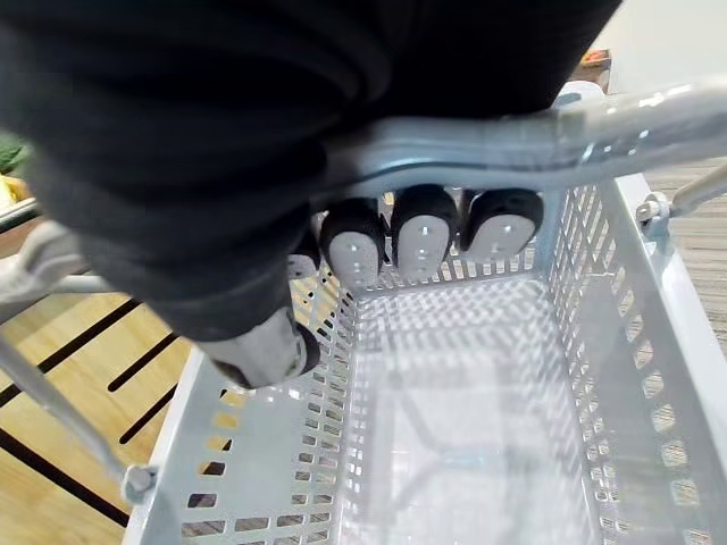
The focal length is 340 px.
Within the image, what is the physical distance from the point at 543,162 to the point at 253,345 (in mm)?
74

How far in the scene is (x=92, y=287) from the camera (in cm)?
12.0

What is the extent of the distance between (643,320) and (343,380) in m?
0.27

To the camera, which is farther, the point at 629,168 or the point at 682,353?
the point at 682,353

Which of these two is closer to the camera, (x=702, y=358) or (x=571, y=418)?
(x=702, y=358)

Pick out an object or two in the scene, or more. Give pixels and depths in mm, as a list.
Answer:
- basket handle (511, 142): 65 mm

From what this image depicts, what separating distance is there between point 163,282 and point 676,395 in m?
0.17

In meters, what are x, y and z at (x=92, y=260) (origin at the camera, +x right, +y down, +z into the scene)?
(-0.047, -0.004, 0.060)

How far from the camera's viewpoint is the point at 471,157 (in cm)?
6.8

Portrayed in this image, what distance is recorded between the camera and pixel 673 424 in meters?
0.13

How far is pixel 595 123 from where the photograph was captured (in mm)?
64

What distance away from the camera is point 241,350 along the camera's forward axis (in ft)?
0.26

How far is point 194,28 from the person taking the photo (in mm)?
37

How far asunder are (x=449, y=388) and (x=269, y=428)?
181 millimetres

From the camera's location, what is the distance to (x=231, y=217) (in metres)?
0.06

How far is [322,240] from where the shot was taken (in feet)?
0.28

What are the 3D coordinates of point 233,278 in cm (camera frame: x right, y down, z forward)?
(-2.2, -0.1, 6.3)

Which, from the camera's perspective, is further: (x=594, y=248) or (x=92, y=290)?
(x=594, y=248)
